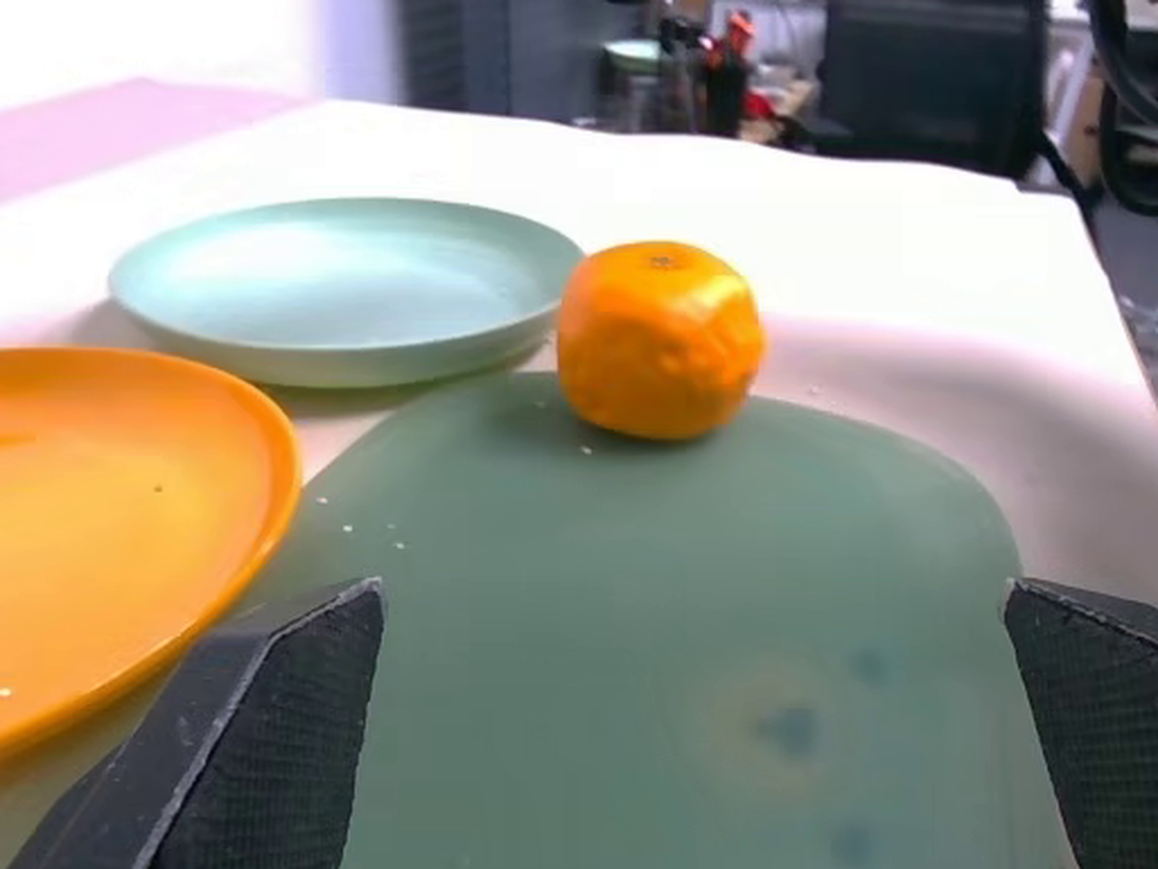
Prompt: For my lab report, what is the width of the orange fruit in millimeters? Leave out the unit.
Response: 66

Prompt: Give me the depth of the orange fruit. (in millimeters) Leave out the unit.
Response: 267

